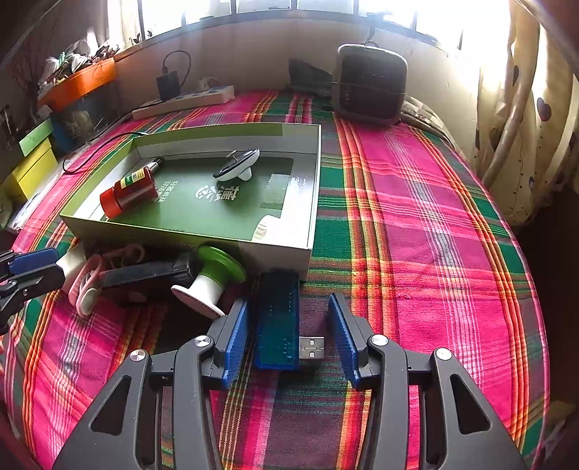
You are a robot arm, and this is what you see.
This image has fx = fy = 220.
depth diff point (326, 99) - the black bar at (145, 274) = 11 inches
sensor-to-green-and-white spool at (214, 274) distance = 4 inches
camera range to point (143, 317) = 5 inches
point (330, 265) depth value = 6 inches
measured depth of the dark boxy appliance at (369, 83) = 10 inches
the blue USB stick at (277, 318)–the black bar at (145, 274) distance = 3 inches
